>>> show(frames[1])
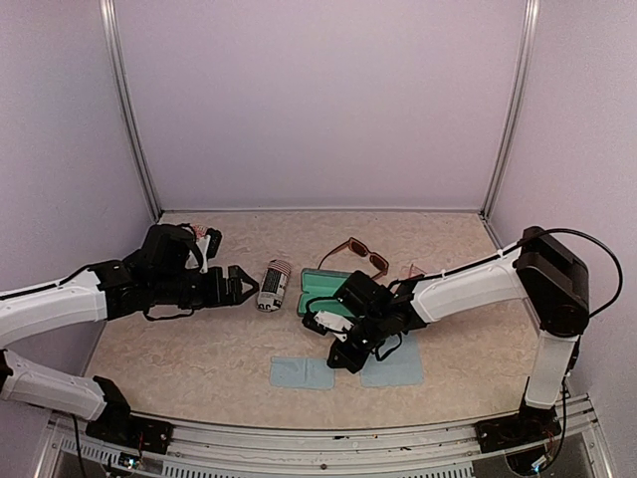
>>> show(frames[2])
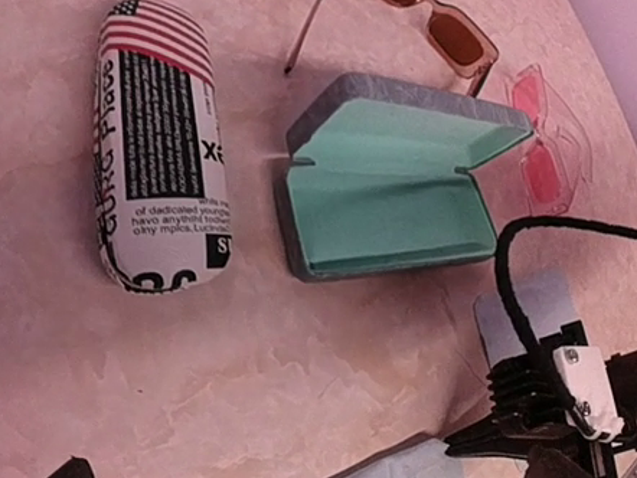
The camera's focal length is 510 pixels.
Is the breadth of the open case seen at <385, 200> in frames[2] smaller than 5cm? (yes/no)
No.
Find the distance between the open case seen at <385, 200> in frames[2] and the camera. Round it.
32cm.
